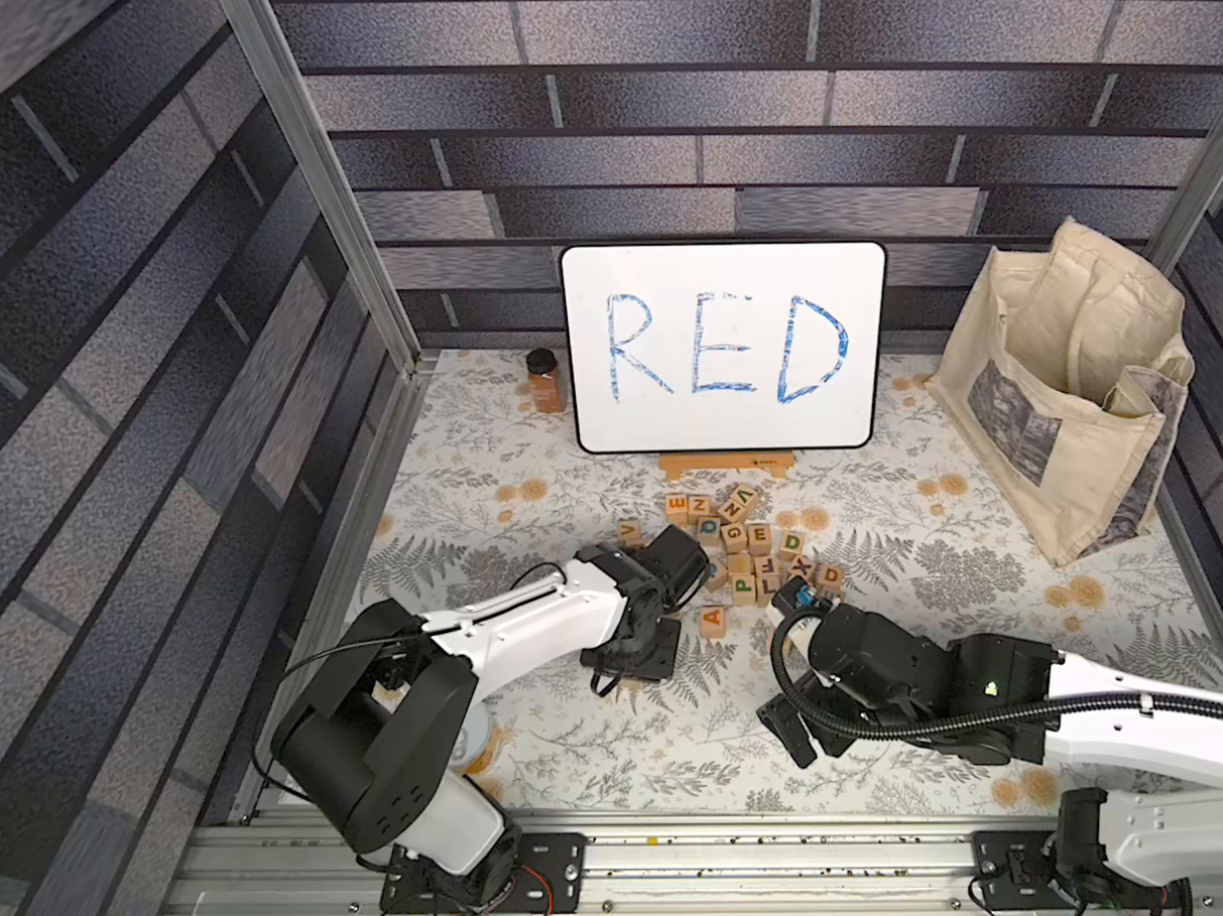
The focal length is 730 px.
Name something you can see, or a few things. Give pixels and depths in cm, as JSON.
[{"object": "beige canvas tote bag", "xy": [1064, 366], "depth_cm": 105.5}, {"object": "wooden whiteboard stand", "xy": [674, 463], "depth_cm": 104.3}, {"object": "small brown spice jar", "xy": [545, 382], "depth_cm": 110.3}, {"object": "whiteboard with RED writing", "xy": [674, 347], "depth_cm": 97.9}]
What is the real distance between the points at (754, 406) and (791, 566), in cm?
22.4
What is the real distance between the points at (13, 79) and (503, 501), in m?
0.662
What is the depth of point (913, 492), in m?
1.060
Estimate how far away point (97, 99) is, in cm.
64.2
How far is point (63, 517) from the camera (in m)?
0.614
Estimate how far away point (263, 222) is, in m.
0.888
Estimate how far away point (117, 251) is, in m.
0.665
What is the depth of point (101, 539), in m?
0.654
